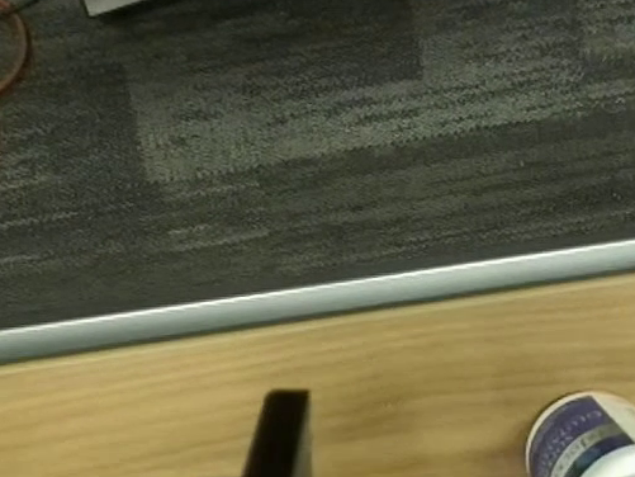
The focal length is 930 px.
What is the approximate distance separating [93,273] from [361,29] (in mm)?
535

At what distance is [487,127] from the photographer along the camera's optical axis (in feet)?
4.521

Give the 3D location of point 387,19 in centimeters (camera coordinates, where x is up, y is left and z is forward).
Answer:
(31.4, -10.2, 135.7)

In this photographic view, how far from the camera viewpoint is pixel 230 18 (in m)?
1.357

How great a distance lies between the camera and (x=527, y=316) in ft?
1.043

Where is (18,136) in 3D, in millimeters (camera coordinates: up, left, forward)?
(144, 426, 1383)

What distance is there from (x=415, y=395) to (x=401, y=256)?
108.9 centimetres

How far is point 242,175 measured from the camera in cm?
138.9

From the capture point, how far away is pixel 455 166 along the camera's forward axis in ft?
4.547

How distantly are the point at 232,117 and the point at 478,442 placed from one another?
1.096m

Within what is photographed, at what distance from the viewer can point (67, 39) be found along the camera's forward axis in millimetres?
1363

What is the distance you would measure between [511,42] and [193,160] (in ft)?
1.626

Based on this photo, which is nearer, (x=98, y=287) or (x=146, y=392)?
(x=146, y=392)

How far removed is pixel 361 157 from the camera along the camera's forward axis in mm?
1385

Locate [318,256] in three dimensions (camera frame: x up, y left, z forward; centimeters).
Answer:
(-2.9, -0.3, 140.8)

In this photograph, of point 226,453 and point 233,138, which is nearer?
point 226,453

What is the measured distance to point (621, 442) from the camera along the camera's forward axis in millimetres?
270

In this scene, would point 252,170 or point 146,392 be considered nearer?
point 146,392

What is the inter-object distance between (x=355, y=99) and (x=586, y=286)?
42.47 inches

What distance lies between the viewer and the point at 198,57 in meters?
1.365

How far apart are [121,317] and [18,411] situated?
88.2 centimetres
